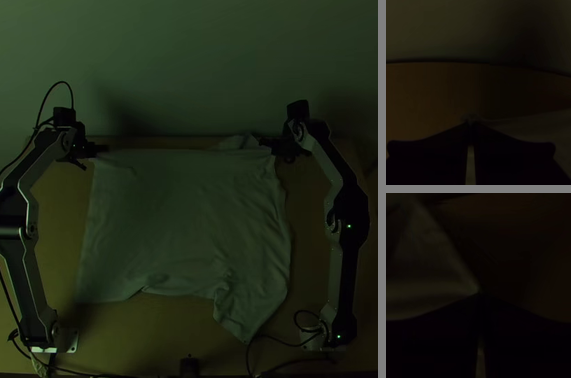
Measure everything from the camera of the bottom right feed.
Operator: Can you tell how far the shirt seen at <407, 289> is from the camera (centimetres)? No need to be exact. Leave out the unit.
Robot: 15
Operator: Can you tell how far point <405, 256> is from the camera (centimetres)? No need to be exact. Leave out the unit.
Robot: 15
Operator: Can you tell how far point <451, 257> is from the camera (centimetres)? No need to be exact. Leave out the unit.
Robot: 15
Operator: Can you tell how far point <528, 269> is from the camera (centimetres)? No need to be exact. Leave out the unit.
Robot: 15
